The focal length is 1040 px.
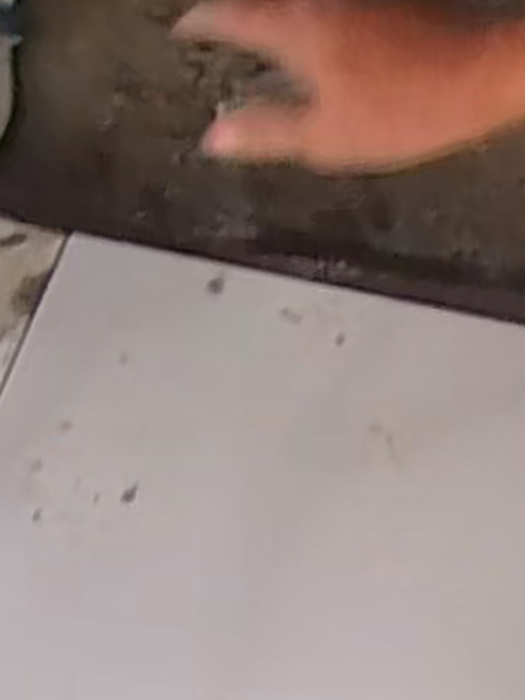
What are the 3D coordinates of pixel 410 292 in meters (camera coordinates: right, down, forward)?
(0.065, -0.025, 0.471)

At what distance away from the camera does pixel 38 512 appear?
398 mm

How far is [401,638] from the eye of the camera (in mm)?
384

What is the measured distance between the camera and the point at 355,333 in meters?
0.446

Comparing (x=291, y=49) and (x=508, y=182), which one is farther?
(x=508, y=182)

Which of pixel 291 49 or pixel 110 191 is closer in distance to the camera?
pixel 291 49

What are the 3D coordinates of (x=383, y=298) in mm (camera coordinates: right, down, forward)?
(52, -22, 457)

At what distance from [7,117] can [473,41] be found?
26.7 centimetres

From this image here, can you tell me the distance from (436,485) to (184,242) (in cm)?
19.4

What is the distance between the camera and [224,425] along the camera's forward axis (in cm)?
42.3

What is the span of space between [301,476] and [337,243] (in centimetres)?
17.3

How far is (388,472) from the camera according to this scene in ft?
1.367

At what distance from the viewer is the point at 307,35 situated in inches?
17.54

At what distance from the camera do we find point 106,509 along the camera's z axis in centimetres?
39.9

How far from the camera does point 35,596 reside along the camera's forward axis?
0.377 meters

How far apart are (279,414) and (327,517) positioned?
1.88 inches

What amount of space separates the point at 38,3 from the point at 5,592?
412 mm

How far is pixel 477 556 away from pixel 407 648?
0.160 ft

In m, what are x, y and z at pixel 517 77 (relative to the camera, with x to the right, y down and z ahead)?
(0.097, -0.104, 0.411)

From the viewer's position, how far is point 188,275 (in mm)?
461
